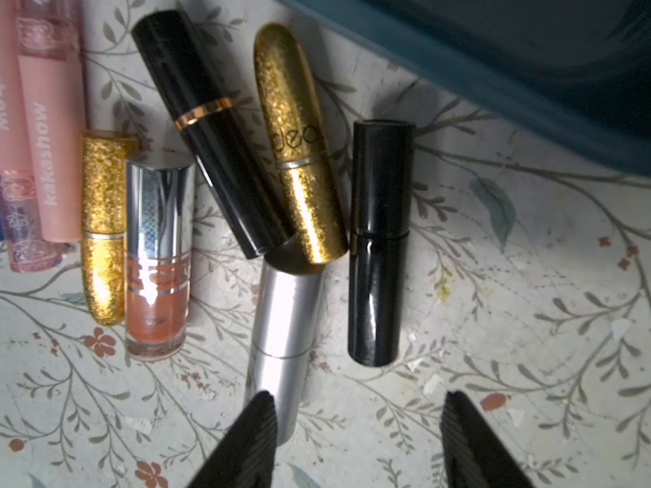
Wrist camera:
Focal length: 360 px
- In this photo, is the gripper on the right or the left side of the slim gold tube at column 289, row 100?
= right
- Is the gripper's fingertip position short of the lipstick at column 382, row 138 after moving 3 cm forward? (Y/N)
= Y
- the spot where the slim gold tube at column 289, row 100 is: what camera-relative move (left/right, up/down, forward/back) gets the lipstick at column 382, row 138 there? (in cm) Positive means right and up and forward.
= -2.9, 1.1, 0.1
